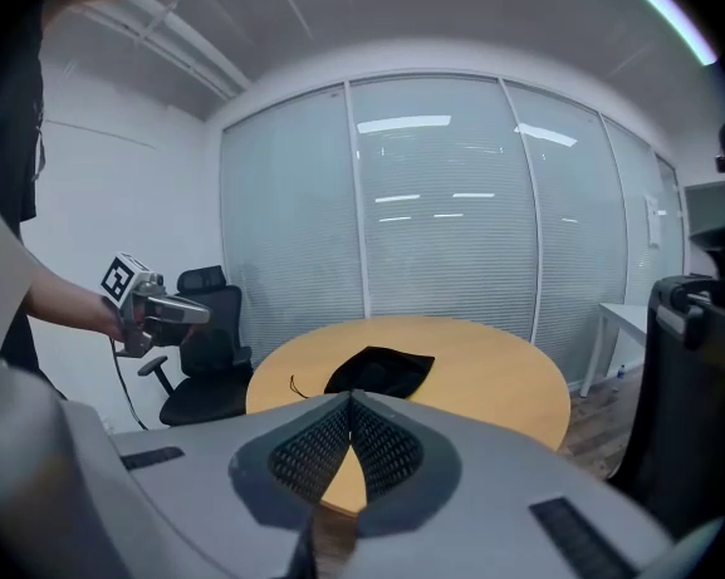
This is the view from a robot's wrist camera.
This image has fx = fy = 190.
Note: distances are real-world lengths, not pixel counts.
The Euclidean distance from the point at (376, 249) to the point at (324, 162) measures 64.8 centimeters.
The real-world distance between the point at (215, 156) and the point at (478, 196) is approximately 192.7 centimeters.
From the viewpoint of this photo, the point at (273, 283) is 122.7 centimeters away.
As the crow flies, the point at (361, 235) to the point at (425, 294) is 50.8 centimeters.
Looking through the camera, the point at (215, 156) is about 111.5 centimeters away.
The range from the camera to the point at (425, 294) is 108.0 centimeters.
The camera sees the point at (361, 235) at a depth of 109.3 centimeters.
